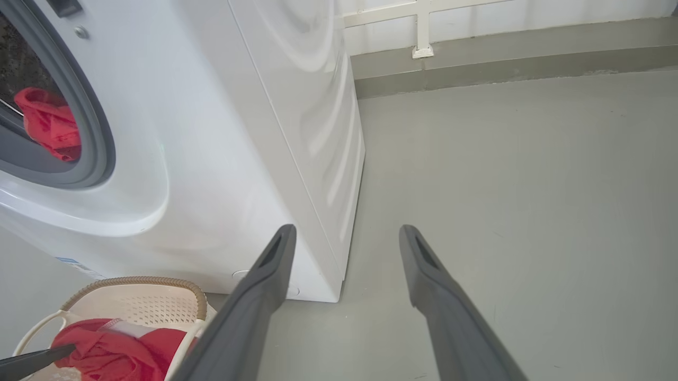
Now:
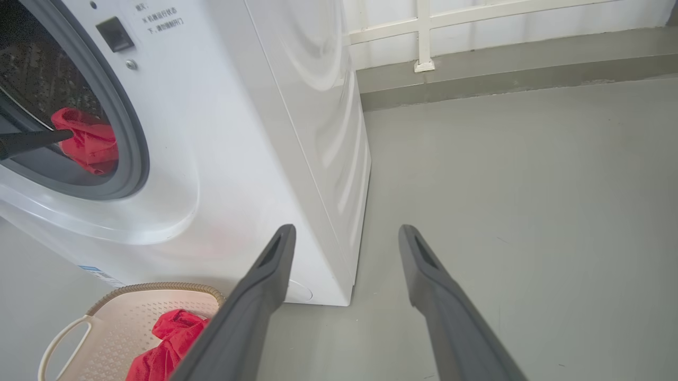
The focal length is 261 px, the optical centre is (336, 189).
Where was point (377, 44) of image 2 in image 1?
[374, 27]
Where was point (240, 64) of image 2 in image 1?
[204, 30]
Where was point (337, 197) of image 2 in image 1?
[326, 188]
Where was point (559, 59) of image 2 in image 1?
[561, 48]
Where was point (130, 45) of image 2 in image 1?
[78, 9]
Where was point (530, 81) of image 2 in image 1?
[531, 70]
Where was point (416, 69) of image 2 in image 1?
[414, 55]
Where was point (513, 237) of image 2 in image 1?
[510, 233]
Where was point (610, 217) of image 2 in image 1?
[611, 213]
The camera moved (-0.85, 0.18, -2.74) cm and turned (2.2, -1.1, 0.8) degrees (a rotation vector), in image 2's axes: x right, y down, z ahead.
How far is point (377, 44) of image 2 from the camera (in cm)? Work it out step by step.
Same point in image 1: (374, 27)
Lens distortion: small
Corrected for the turn = (374, 27) rotated by (-2.2, 1.1, -0.8) degrees = (376, 40)
Disparity in y = 40 - 44 = -4 px, too small to triangulate
Estimated depth ~ 92.1 cm
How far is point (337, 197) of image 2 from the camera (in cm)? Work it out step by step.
Same point in image 1: (326, 188)
Lens distortion: small
Corrected for the turn = (326, 188) rotated by (-2.2, 1.1, -0.8) degrees = (331, 198)
Disparity in x = 331 - 337 = -6 px, too small to triangulate
Estimated depth ~ 39.0 cm
